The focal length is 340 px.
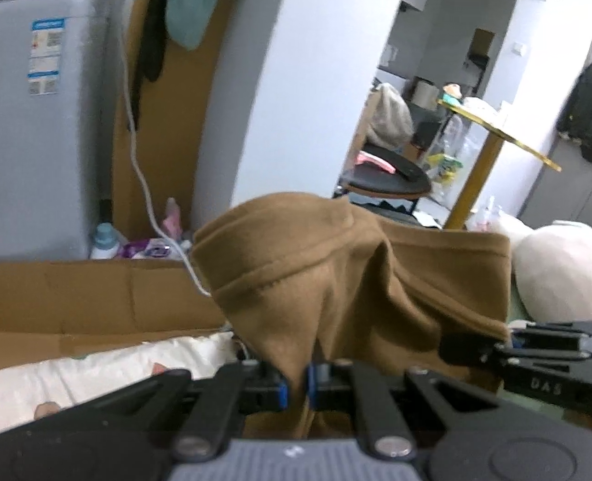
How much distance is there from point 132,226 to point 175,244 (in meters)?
0.30

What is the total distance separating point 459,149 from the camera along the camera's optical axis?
75.58 inches

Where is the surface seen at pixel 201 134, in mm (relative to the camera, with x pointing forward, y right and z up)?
(882, -261, 295)

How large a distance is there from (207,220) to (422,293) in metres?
0.72

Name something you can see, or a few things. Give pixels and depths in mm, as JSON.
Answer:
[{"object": "bed", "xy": [81, 369], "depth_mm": 617}]

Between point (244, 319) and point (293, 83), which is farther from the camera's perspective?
point (293, 83)

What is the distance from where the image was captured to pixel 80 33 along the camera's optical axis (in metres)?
0.43

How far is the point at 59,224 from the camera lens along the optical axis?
2.001ft

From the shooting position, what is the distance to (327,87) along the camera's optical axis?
59.7 centimetres

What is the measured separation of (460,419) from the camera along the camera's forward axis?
6.2cm

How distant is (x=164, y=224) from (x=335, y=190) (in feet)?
1.40

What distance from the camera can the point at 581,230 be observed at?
16.93 inches

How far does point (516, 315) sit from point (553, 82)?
2129 millimetres

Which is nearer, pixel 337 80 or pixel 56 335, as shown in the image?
pixel 337 80

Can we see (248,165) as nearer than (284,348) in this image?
No

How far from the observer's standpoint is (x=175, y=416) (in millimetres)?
75

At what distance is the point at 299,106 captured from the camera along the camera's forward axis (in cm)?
60.1

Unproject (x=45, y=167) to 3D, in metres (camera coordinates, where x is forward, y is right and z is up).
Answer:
(0.531, -0.501, 0.158)
